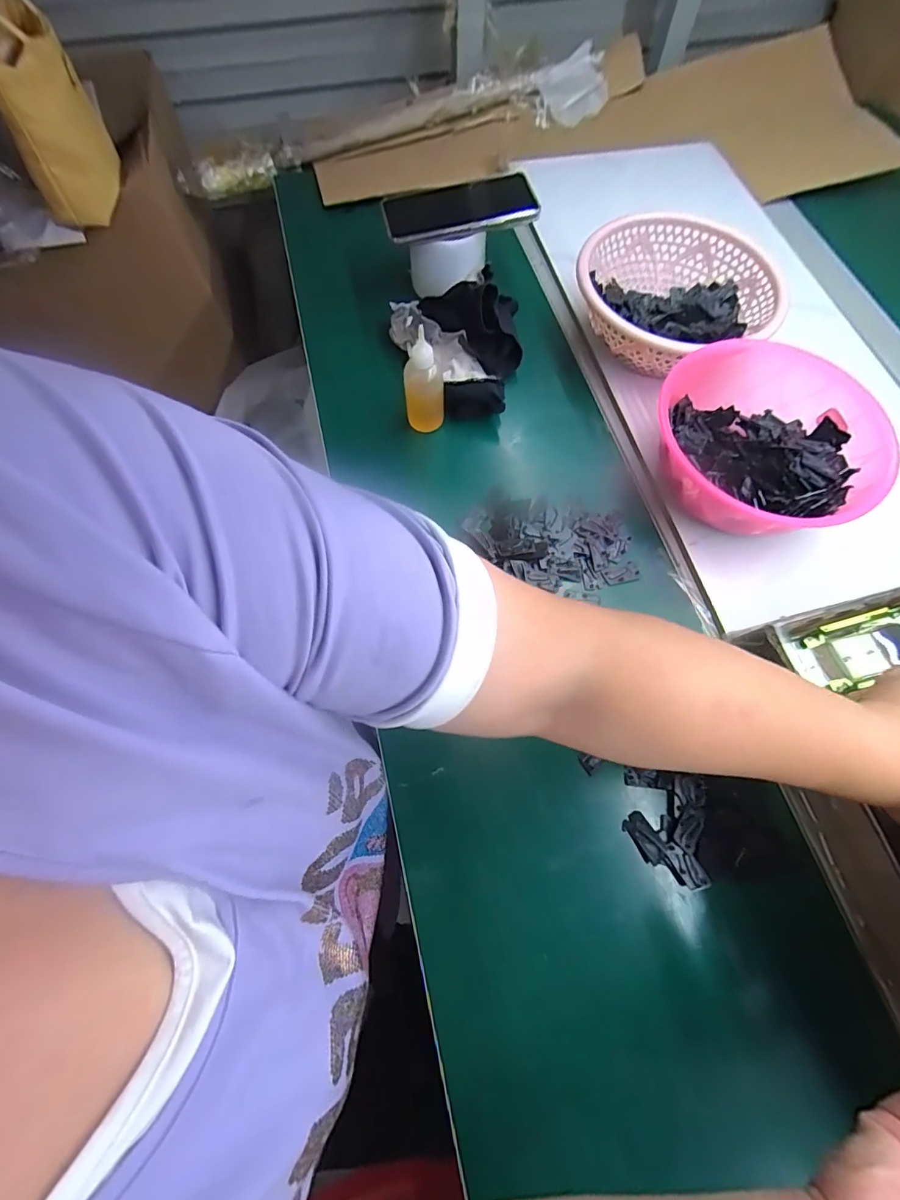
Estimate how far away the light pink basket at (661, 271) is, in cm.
50.1
